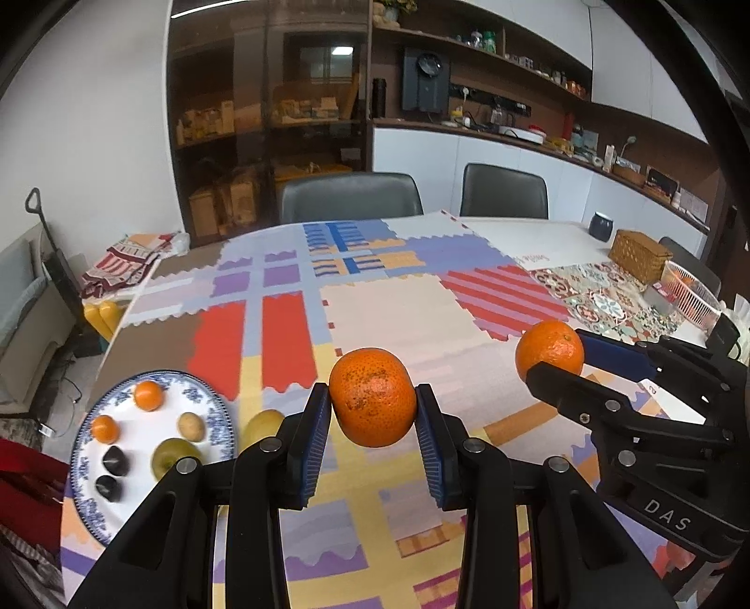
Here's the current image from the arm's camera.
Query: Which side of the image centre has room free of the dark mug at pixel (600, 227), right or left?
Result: left
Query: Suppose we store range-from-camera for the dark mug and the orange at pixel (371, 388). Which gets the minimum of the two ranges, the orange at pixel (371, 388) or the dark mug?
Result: the orange
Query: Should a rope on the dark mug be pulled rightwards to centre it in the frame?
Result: no
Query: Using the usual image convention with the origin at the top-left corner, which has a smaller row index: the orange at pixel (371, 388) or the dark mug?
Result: the dark mug
